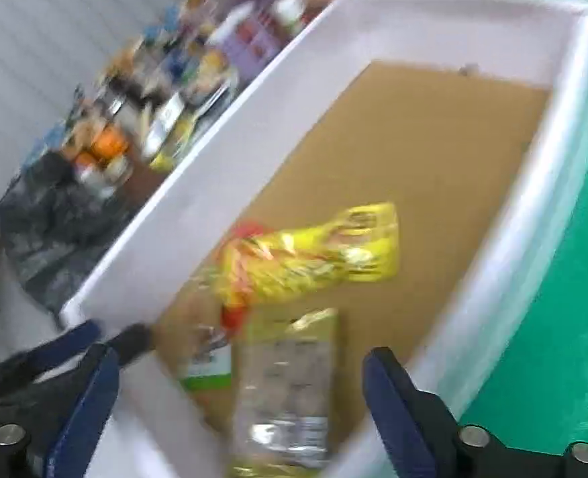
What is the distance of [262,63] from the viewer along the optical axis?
78.2 cm

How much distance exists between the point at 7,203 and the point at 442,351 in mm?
738

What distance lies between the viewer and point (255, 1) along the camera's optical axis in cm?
75.4

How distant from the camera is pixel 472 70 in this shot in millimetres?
392

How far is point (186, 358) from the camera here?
36.5 cm

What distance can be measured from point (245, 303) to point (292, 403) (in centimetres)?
12.0

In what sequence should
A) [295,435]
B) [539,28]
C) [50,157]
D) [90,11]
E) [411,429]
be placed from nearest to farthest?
[411,429]
[295,435]
[539,28]
[50,157]
[90,11]

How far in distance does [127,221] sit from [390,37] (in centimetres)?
41.7

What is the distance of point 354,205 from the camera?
37.4 centimetres

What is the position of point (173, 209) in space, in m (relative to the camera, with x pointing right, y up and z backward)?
(-0.113, 0.028, -0.378)

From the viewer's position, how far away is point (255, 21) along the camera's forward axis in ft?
2.428

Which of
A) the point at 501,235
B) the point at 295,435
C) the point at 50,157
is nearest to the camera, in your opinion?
the point at 501,235

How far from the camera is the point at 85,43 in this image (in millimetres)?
2275

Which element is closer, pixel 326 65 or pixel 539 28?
pixel 539 28

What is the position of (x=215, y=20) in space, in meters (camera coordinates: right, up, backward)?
(-0.155, 0.465, -0.783)

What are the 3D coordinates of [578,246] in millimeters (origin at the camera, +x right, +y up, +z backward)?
(218, -5, -261)

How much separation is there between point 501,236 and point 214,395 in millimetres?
256

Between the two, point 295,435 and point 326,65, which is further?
point 326,65

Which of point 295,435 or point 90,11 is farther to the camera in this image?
point 90,11

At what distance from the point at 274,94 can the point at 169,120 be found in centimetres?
34.0

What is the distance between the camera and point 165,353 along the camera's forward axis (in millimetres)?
382

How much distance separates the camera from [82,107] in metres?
1.040

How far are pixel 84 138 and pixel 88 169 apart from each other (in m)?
0.221
